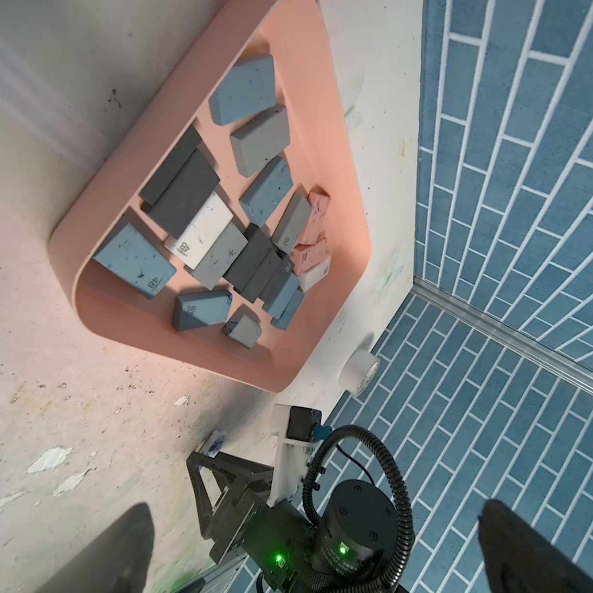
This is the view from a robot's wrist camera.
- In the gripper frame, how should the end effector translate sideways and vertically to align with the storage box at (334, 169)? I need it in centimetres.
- Right 1.6 cm; up 6.6 cm.
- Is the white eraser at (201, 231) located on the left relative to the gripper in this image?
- Yes.
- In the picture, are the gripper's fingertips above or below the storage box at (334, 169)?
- Below.
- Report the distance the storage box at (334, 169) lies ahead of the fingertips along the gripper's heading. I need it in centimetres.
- Approx. 23.7 cm.
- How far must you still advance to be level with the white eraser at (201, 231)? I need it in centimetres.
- Approx. 15.0 cm.
